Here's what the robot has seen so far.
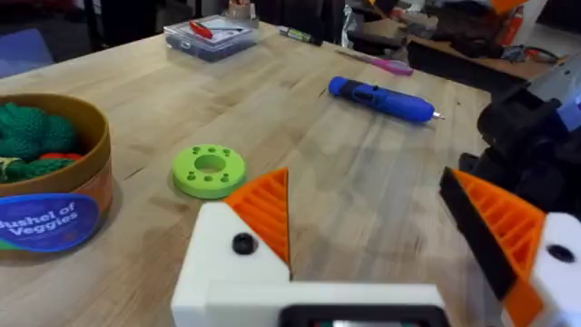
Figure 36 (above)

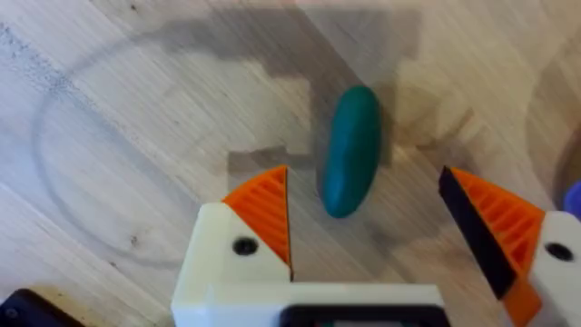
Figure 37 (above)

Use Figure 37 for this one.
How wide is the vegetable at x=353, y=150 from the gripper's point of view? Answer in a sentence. The width across the vegetable at x=353, y=150 works out to 3.3 cm.
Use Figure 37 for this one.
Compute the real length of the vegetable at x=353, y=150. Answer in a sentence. The longest measurement of the vegetable at x=353, y=150 is around 8.7 cm.
